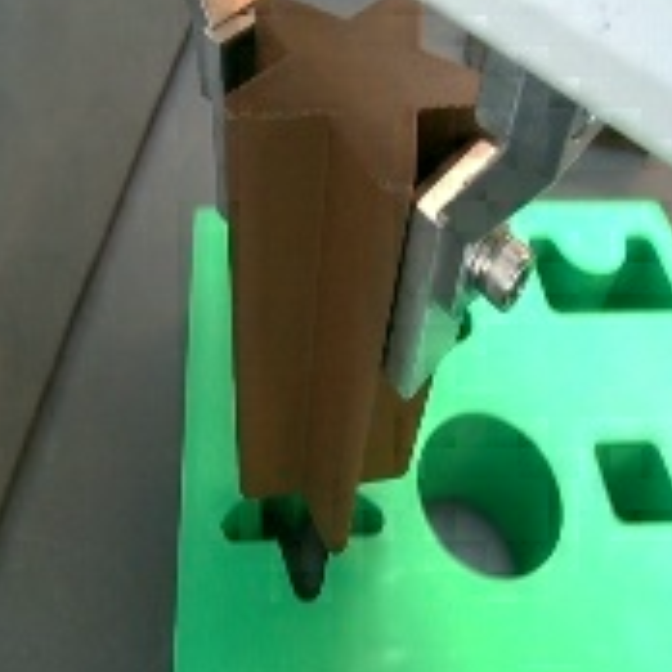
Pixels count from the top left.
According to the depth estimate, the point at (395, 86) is 138 mm from the camera.
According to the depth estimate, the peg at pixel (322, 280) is 151 mm from the camera.
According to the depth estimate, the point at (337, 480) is 171 mm from the camera.
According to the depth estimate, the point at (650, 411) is 248 mm from the camera.
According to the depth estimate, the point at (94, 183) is 341 mm from the camera.
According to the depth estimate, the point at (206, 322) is 251 mm from the camera.
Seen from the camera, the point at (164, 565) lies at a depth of 248 mm.
